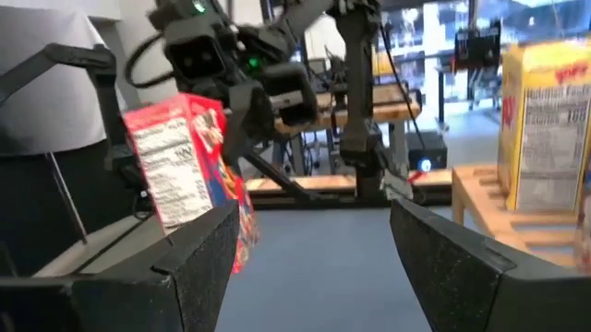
Q1. Lateral offset direction of the small red cardboard cereal box @ (177, 127) relative to the TCP: left or right?
A1. left

Q2. Lateral offset direction of the yellow box @ (547, 70) relative to the TCP: left or right?
A2. right

Q3. How far does the TCP still need to travel forward to reach the level of the small red cardboard cereal box @ (177, 127)?
A3. about 8.4 centimeters

